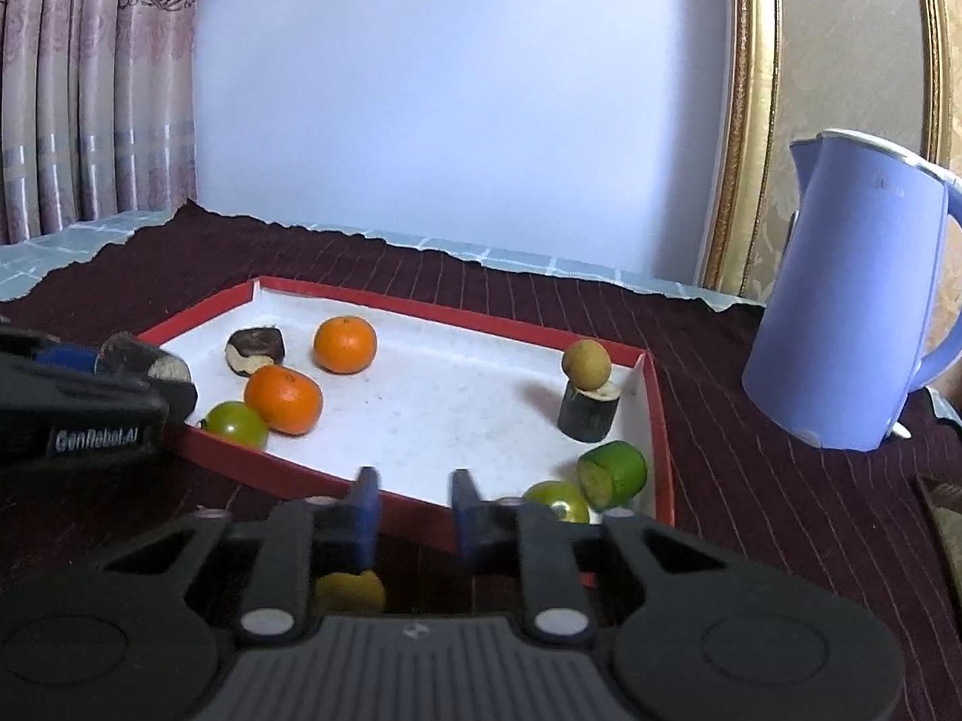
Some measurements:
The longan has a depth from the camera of 0.260 metres.
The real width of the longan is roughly 0.026 metres.
